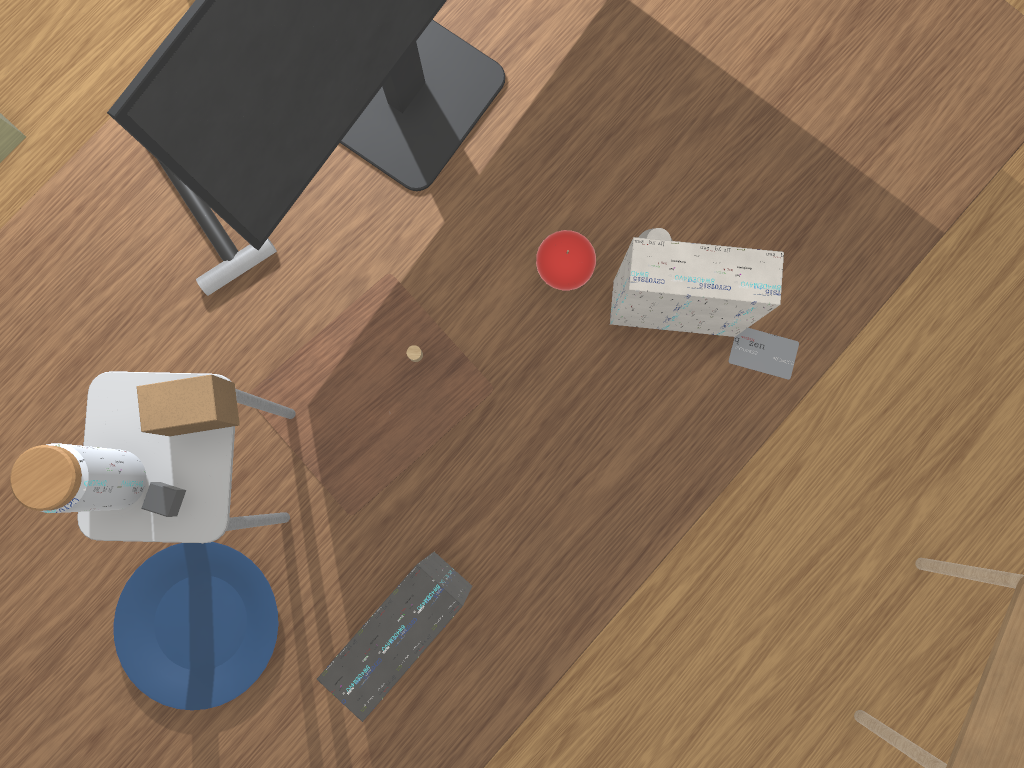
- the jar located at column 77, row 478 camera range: 75 cm.
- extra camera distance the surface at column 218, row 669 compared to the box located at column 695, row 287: 15 cm.
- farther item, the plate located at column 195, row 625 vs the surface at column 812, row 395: The surface at column 812, row 395.
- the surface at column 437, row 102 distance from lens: 122 cm.
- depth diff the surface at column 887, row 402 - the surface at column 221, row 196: 120 cm.
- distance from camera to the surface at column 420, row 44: 123 cm.
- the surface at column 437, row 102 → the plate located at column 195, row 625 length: 78 cm.
